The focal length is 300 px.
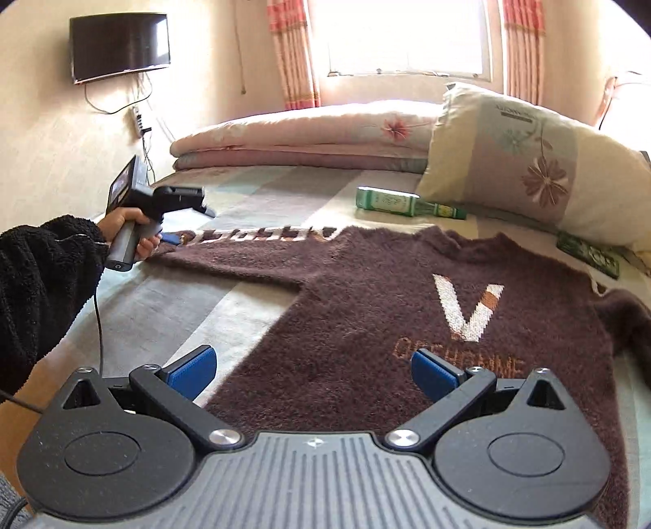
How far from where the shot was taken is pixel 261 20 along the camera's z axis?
197.7 centimetres

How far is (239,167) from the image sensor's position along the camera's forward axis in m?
1.103

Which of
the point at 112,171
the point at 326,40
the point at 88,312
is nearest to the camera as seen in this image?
the point at 88,312

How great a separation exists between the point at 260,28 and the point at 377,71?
1.148m

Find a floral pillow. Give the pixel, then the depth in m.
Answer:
(533, 167), 0.472 m

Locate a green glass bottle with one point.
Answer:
[402, 203]

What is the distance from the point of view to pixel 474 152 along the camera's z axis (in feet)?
1.773

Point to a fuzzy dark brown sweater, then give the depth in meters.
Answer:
(366, 310), 0.367 meters

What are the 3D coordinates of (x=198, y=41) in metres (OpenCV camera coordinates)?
(-0.897, -1.819, 1.663)

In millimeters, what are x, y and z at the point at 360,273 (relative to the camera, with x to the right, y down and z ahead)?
(64, -8, 433)

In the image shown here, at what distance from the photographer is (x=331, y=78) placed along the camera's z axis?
7.423 ft

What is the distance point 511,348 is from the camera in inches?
11.04

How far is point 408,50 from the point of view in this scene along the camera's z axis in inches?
75.85

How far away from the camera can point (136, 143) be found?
4.981 feet

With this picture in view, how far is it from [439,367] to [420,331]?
23.6cm

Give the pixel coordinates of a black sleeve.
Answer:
(44, 285)

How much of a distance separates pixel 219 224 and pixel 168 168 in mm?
1527

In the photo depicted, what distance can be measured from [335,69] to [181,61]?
1.353 meters

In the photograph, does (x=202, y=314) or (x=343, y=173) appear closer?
(x=202, y=314)

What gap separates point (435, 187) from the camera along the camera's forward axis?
61.0 cm
